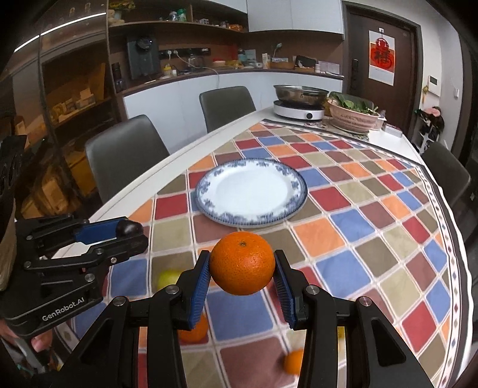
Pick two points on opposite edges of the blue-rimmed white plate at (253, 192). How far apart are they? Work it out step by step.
True size: about 21.0 cm
Edge pixels: (195, 199), (306, 186)
Size in the image = sqrt((306 - 195)^2 + (199 - 186)^2) = 112 px
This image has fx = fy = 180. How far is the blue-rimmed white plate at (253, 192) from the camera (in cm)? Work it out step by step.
Depth = focal length * true size / size in the image = 180 * 21.0 / 112 = 33.8 cm
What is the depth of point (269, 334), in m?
0.168
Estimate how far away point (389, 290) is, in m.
0.178
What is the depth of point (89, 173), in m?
0.754
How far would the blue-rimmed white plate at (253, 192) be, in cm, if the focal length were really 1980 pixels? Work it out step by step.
Depth = focal length * true size / size in the image = 1980 * 21.0 / 112 = 371.2 cm
